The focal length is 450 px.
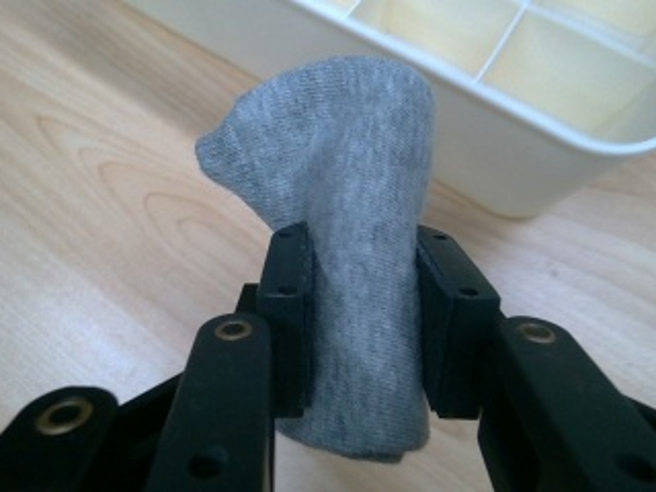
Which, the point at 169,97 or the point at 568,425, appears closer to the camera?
the point at 568,425

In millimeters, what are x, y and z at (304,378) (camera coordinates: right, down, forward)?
(-4, 24, 79)

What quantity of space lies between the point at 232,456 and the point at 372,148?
0.210ft

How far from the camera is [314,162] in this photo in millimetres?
102

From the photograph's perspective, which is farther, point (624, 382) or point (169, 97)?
point (169, 97)

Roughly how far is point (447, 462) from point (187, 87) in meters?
0.209

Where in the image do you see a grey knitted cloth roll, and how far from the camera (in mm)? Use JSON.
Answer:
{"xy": [347, 236], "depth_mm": 88}

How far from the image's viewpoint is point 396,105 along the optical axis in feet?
0.307

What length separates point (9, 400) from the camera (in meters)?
0.187

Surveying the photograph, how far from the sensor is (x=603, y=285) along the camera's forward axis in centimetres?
19.1

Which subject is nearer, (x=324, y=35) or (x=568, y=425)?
(x=568, y=425)

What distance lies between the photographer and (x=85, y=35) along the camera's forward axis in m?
0.235

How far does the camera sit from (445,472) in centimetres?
17.4

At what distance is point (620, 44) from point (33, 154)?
298 millimetres

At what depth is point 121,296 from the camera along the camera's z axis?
197mm

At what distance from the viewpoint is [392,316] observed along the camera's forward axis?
0.275ft

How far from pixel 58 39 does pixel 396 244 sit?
0.243m

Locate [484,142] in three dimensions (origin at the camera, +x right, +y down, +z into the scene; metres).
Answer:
(0.053, -0.035, 0.151)
